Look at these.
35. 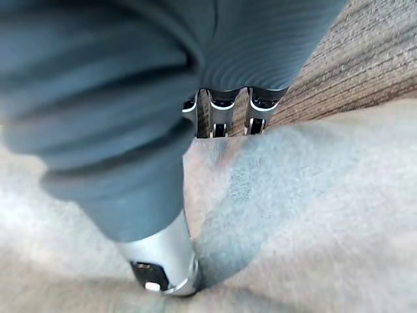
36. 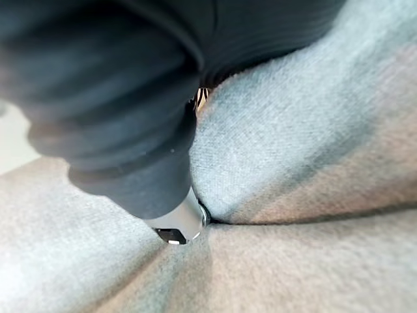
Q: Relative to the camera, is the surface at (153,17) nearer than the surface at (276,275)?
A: Yes
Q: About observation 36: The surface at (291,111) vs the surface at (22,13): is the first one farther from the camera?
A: Yes
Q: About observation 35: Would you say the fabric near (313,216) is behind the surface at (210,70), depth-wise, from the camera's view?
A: Yes
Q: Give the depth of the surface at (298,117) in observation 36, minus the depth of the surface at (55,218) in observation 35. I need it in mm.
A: -28 millimeters
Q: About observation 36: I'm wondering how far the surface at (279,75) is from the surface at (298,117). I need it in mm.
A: 15 millimeters
